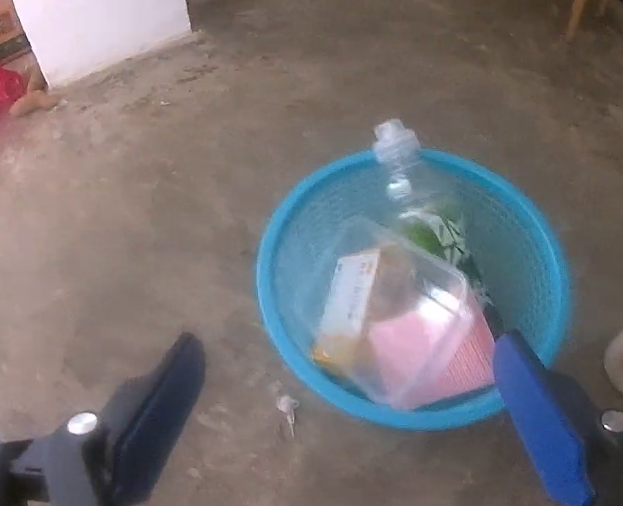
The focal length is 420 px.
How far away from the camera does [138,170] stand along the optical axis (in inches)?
27.19

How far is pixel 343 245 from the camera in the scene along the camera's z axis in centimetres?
39.3

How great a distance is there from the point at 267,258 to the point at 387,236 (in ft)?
0.372

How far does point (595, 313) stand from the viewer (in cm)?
50.4

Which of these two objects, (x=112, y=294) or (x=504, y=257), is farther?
(x=112, y=294)

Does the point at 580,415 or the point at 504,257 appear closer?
the point at 580,415

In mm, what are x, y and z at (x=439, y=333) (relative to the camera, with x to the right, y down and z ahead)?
(100, 65, 320)

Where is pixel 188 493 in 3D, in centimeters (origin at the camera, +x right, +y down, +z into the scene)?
(-14.7, 27.9, 41.9)

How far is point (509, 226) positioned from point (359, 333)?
0.173 m

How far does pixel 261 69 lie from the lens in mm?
833

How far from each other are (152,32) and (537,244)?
0.961 metres

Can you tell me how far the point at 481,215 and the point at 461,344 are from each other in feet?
0.496

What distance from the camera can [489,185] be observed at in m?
0.362

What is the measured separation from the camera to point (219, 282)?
1.862ft

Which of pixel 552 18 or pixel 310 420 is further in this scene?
pixel 552 18

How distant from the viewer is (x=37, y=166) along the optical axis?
718 mm

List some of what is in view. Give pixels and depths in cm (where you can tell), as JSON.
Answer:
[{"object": "clear plastic container", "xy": [390, 300]}, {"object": "small white scrap", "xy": [287, 404], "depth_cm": 47.2}, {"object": "white shoe", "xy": [621, 350], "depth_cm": 44.0}, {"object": "blue mesh basket", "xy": [521, 231]}, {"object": "clear plastic bottle", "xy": [399, 159]}]

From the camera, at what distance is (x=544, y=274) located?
32.4 centimetres
